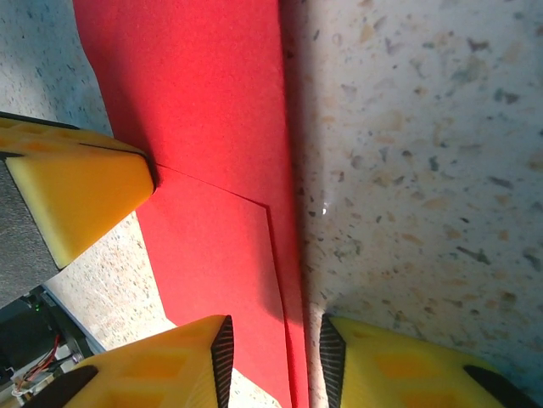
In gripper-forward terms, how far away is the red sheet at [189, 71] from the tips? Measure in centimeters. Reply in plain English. 2.5 cm in the pointing direction.
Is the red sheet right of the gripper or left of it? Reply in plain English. Confirmed: left.
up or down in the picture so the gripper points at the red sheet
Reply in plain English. Head up to aim at the red sheet.
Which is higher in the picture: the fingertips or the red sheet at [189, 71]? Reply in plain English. In the picture, the red sheet at [189, 71] appears higher than the fingertips.
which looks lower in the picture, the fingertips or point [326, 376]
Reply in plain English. In the picture, point [326, 376] appears lower than the fingertips.
